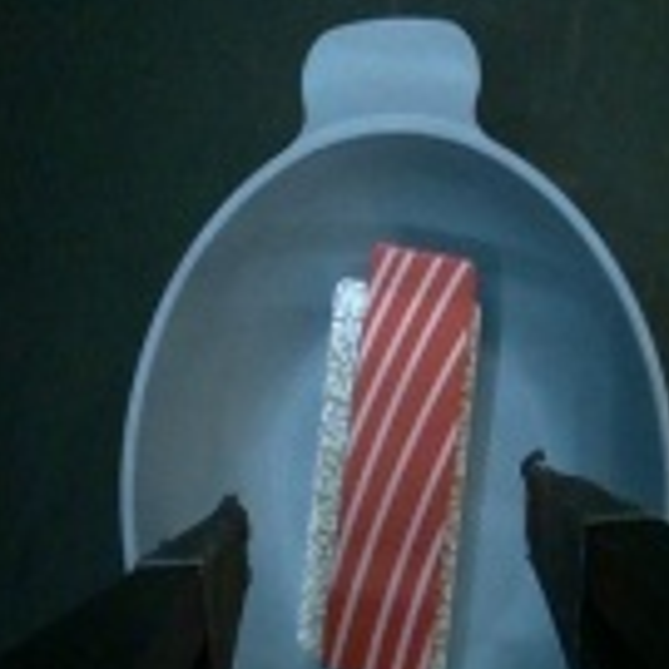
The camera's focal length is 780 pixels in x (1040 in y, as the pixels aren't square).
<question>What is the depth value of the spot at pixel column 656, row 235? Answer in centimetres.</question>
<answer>22 cm</answer>
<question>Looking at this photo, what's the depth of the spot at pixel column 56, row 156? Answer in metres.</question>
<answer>0.26 m</answer>
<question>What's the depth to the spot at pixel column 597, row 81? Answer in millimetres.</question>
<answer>231 mm</answer>
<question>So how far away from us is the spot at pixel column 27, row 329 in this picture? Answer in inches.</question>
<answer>10 in</answer>
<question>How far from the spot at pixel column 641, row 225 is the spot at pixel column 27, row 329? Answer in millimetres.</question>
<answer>194 mm</answer>
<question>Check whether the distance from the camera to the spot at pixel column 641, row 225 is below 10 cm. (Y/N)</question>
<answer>N</answer>
